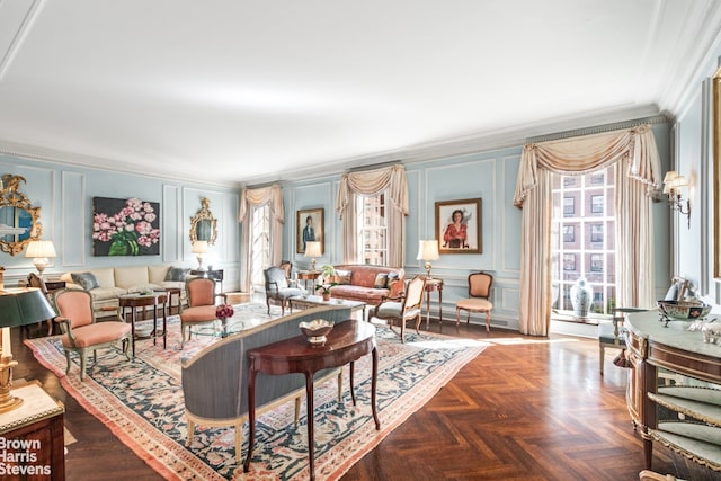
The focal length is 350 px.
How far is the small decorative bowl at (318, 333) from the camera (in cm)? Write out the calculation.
Opposite edges: (298, 326), (334, 326)
Physical size ≈ 20.2 cm
Apparent size = 334 - 298 = 36 px
Distance = focal length · physical size / apparent size = 350 · 20.2 / 36 = 196.4 cm
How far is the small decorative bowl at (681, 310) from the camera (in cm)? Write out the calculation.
Opposite edges: (658, 309), (711, 310)
Physical size ≈ 32.4 cm
Apparent size = √((711 - 658)² + (310 - 309)²) = 53 px
Distance = focal length · physical size / apparent size = 350 · 32.4 / 53 = 214.0 cm
